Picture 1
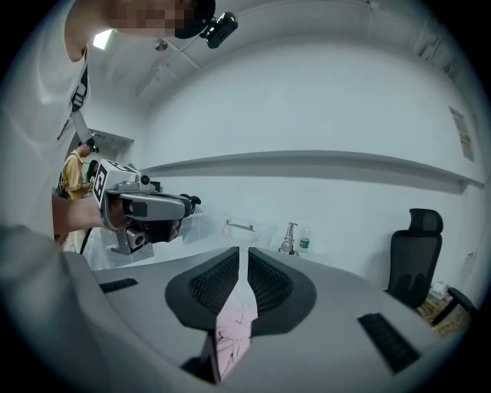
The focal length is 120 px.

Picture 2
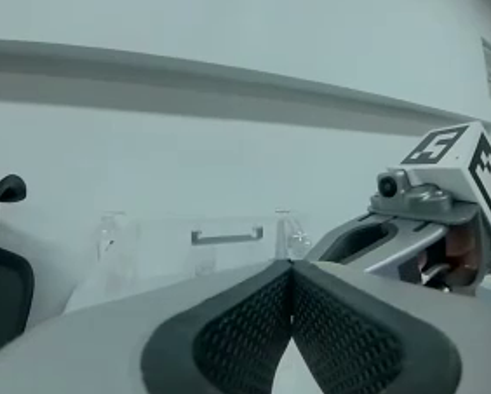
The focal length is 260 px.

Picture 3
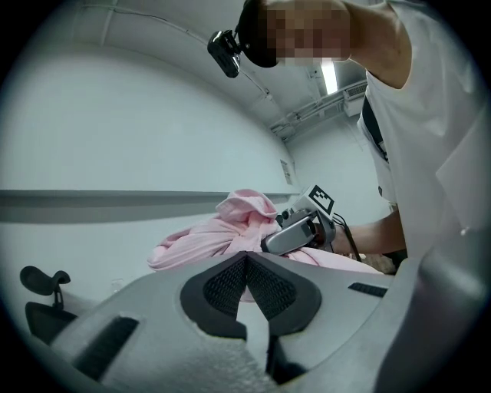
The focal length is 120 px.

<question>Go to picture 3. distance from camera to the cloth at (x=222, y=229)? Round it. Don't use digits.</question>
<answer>fifteen centimetres</answer>
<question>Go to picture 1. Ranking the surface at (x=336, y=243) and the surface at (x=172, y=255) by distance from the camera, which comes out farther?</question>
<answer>the surface at (x=336, y=243)</answer>
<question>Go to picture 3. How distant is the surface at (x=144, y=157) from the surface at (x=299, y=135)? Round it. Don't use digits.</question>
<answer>two hundred ninety-five centimetres</answer>
